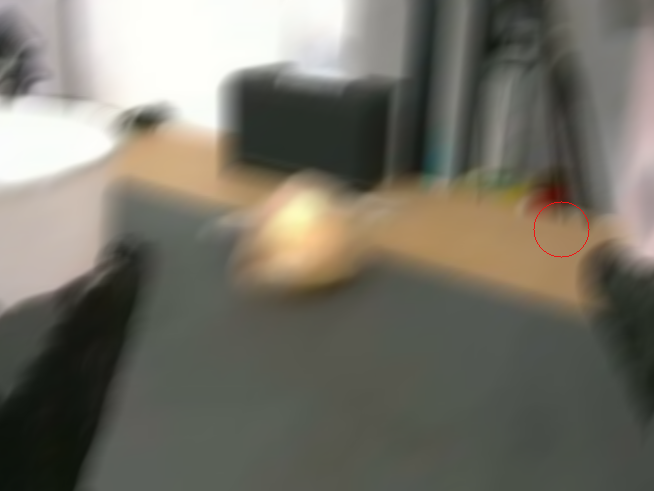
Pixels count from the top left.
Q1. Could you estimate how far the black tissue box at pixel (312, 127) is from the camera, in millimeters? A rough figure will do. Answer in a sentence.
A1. The depth at the black tissue box at pixel (312, 127) is 671 mm.

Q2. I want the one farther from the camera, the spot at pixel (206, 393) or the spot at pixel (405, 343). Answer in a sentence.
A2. When the spot at pixel (206, 393) and the spot at pixel (405, 343) are compared by camera distance, the farther is the spot at pixel (405, 343).

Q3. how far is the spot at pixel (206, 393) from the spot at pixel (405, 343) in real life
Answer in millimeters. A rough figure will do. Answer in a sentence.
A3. In the real scene, the spot at pixel (405, 343) and the spot at pixel (206, 393) are separated by 152 mm, point to point.

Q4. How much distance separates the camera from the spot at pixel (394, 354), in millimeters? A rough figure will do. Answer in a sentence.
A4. The range from the camera to the spot at pixel (394, 354) is 388 mm.

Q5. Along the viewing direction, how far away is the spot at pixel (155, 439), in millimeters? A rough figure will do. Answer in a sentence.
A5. Looking through the camera, the spot at pixel (155, 439) is about 306 mm away.

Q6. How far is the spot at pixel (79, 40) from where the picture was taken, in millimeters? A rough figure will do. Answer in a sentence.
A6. The image puts the spot at pixel (79, 40) at a depth of 977 mm.

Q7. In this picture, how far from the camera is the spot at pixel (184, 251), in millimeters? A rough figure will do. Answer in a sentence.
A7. The depth at the spot at pixel (184, 251) is 507 mm.

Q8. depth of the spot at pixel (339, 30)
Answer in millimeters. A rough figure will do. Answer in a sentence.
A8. The range from the camera to the spot at pixel (339, 30) is 676 mm.

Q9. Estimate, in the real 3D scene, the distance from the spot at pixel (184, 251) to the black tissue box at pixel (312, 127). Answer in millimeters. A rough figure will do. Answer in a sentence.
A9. The spot at pixel (184, 251) and the black tissue box at pixel (312, 127) are 233 mm apart.

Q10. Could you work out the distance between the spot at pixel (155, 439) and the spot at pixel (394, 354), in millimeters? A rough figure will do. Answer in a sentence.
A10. The estimated distance from the spot at pixel (394, 354) to the spot at pixel (155, 439) is 173 mm.

